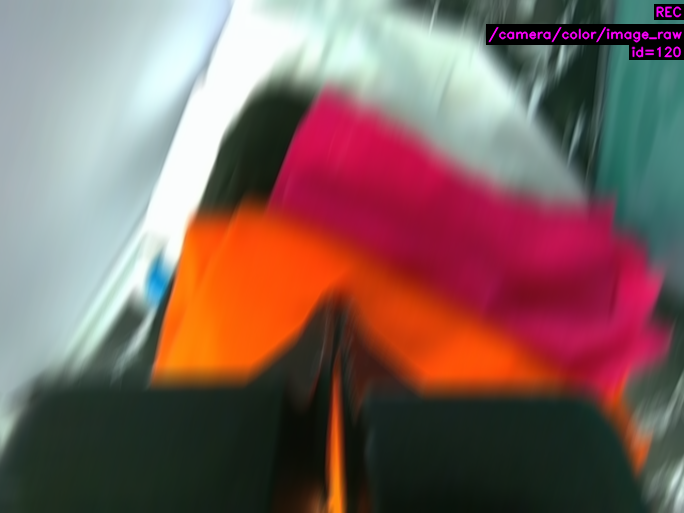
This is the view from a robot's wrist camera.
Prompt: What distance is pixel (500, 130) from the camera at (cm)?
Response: 23.2 cm

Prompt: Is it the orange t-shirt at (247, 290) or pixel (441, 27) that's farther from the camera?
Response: Pixel (441, 27)

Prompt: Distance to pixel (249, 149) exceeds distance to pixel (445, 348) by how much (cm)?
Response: 4.3 cm

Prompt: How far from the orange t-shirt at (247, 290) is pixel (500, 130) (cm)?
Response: 17.1 cm

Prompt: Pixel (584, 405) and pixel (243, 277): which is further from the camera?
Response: Pixel (243, 277)

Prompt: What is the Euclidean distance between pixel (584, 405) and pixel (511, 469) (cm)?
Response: 0.8 cm

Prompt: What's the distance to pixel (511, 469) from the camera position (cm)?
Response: 3.1 cm

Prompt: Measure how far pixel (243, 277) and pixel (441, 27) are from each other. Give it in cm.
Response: 18.4 cm

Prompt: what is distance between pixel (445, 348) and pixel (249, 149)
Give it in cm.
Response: 12.7 cm

